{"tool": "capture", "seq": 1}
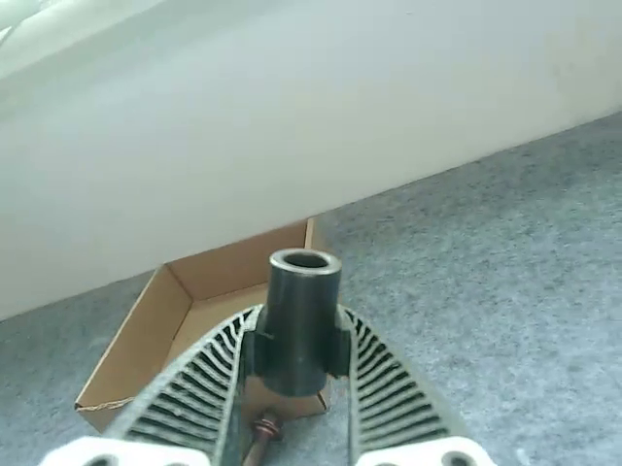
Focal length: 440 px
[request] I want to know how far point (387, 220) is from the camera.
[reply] Roughly 418 millimetres from the viewpoint.
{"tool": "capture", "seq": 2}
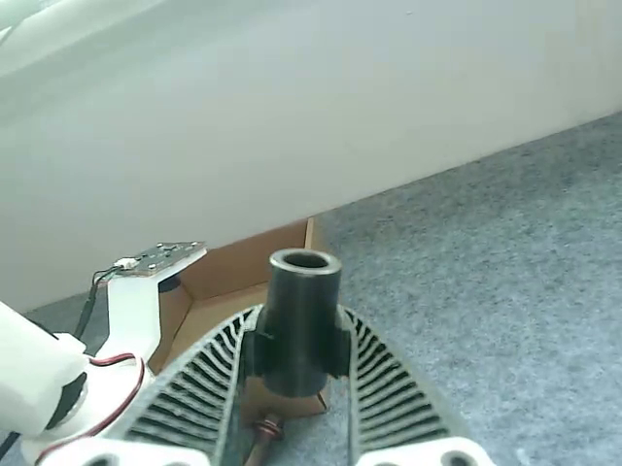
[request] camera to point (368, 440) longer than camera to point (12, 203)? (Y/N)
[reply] N
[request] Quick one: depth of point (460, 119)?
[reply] Looks like 424 millimetres.
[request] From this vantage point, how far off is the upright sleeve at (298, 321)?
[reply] Around 109 millimetres.
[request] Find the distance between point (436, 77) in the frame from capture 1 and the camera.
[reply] 404 millimetres from the camera.
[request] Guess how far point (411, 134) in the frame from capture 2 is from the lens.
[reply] Roughly 433 millimetres from the viewpoint.
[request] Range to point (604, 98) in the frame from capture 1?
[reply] About 408 millimetres.
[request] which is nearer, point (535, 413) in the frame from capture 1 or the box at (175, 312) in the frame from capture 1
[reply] Point (535, 413) in the frame from capture 1 is closer.
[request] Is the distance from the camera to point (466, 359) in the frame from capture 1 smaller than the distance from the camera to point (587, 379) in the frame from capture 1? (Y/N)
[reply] N
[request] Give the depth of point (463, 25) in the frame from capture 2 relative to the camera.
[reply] I'd estimate 381 millimetres.
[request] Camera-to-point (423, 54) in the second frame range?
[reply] Roughly 395 millimetres from the viewpoint.
